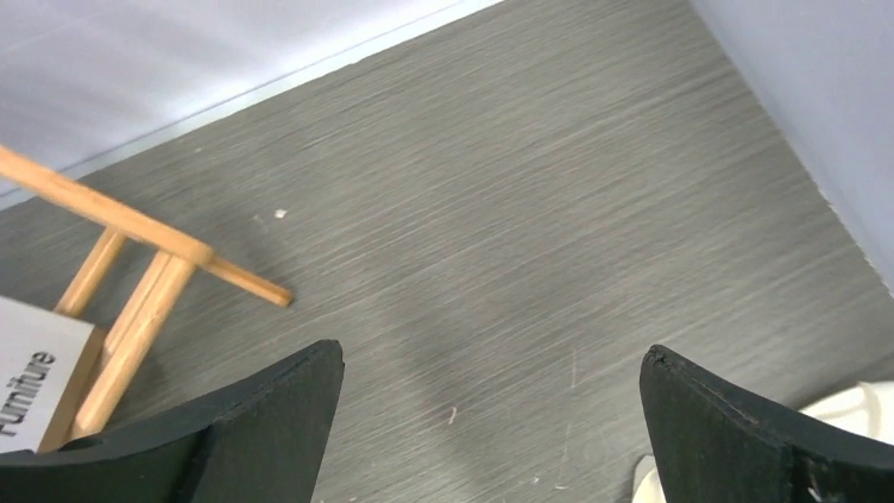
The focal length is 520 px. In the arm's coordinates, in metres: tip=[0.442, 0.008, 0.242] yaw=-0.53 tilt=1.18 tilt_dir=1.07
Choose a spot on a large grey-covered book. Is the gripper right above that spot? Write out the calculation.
Large grey-covered book: pixel (50, 344)
Going straight down, the gripper lands at: (509, 412)
Offset right in the picture: about -0.282 m
Offset up in the picture: about 0.036 m
Picture right, in the arm's axes = (cos(yaw), sin(yaw)) = (cos(-0.53), sin(-0.53)) = (0.863, -0.506)
Picture up, in the arm's axes = (-sin(yaw), cos(yaw)) = (0.506, 0.863)
Move = offset right * picture right + offset up * picture up = -0.282 * (0.863, -0.506) + 0.036 * (0.506, 0.863) = (-0.225, 0.174) m
Target = tip + move = (0.442, 0.008) + (-0.225, 0.174) = (0.217, 0.182) m
Length of the move = sqrt((-0.225)^2 + 0.174^2) = 0.284 m
Lined up (within 0.02 m)? 0.284 >= 0.02, so no
